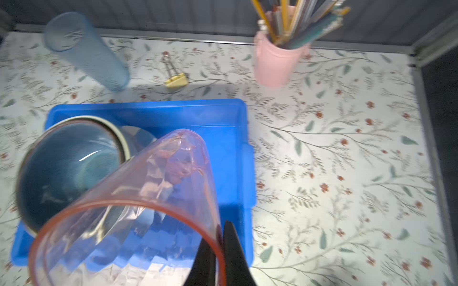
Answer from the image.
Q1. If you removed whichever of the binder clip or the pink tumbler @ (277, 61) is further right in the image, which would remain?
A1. the binder clip

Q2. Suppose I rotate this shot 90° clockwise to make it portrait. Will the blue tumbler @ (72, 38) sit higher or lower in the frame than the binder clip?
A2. higher

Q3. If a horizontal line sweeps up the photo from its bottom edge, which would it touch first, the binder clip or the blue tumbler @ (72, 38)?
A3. the binder clip

